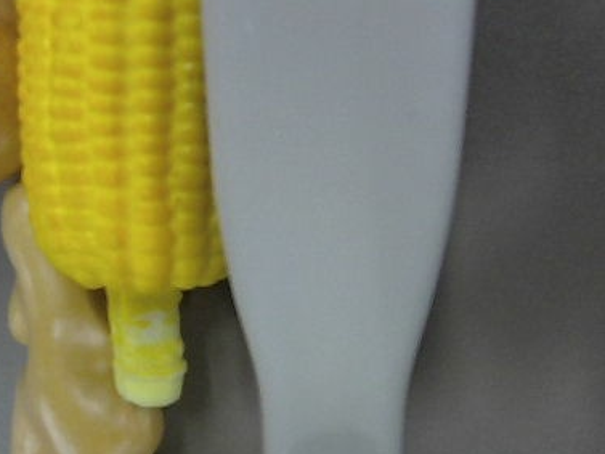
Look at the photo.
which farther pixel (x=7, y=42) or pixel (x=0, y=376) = pixel (x=0, y=376)
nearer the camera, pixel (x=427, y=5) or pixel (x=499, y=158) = pixel (x=427, y=5)
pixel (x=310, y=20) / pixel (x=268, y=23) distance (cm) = 0.6
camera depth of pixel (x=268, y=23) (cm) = 10.3
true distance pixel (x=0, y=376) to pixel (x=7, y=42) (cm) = 11.1
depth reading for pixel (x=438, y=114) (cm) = 10.7
